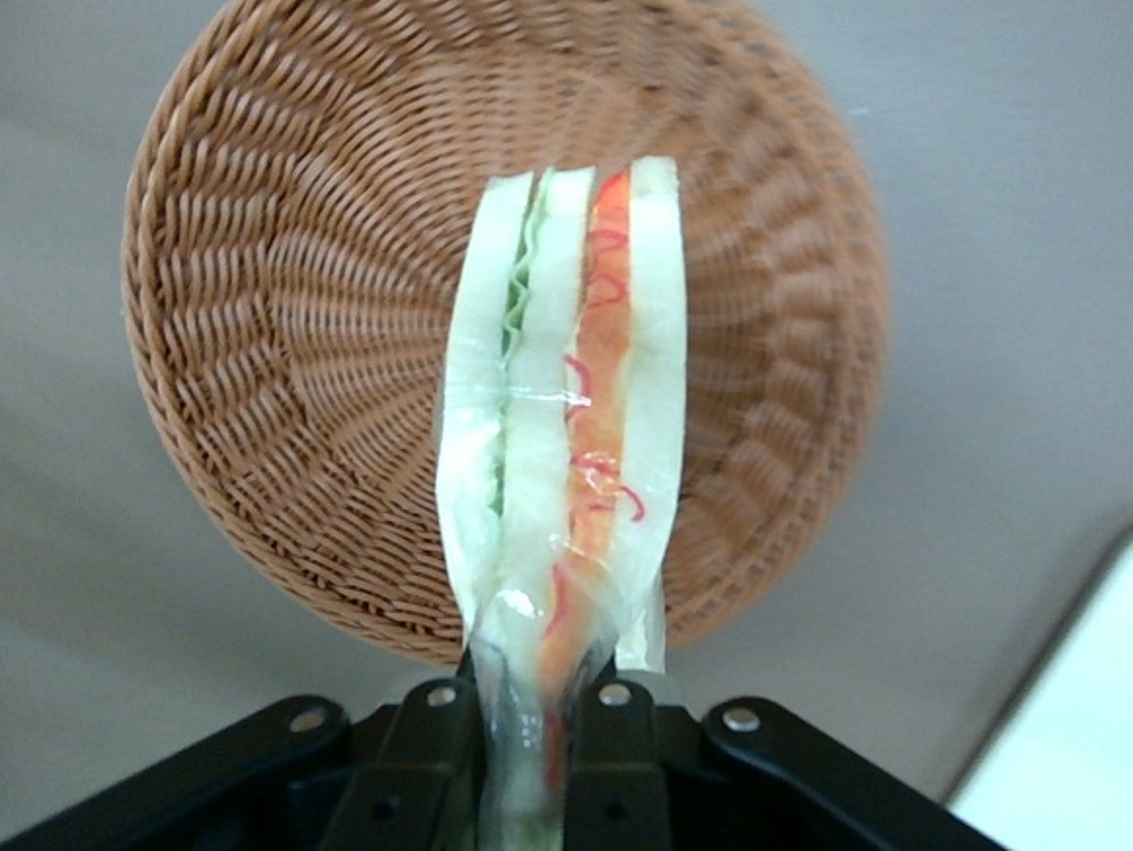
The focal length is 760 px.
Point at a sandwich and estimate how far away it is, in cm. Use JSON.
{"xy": [556, 451], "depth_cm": 13.9}
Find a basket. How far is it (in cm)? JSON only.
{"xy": [330, 305], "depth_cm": 33.0}
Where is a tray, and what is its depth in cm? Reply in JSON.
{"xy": [1128, 715], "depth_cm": 35.6}
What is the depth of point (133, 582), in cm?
40.0
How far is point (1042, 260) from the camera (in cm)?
30.6
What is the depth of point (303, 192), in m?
0.316
